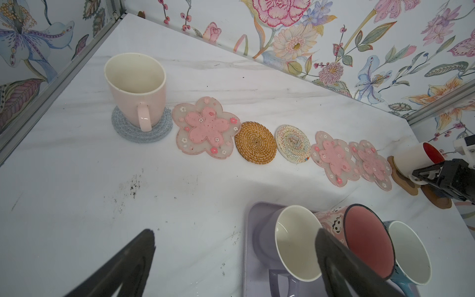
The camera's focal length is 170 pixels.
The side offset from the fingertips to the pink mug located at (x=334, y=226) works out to 14.4 cm right.
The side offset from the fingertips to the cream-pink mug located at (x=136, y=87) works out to 17.1 cm left.
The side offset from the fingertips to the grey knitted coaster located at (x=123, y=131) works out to 20.2 cm left.
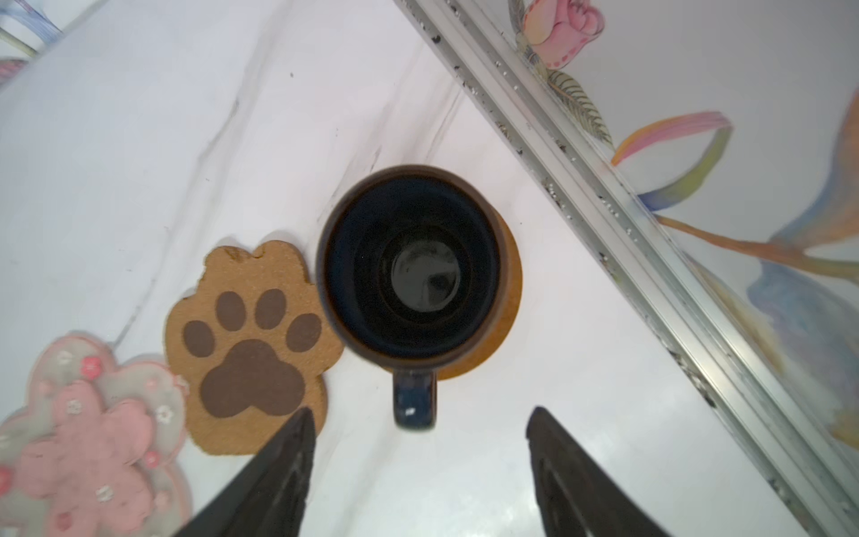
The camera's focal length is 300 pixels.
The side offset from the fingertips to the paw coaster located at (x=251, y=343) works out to 10.1 cm left.
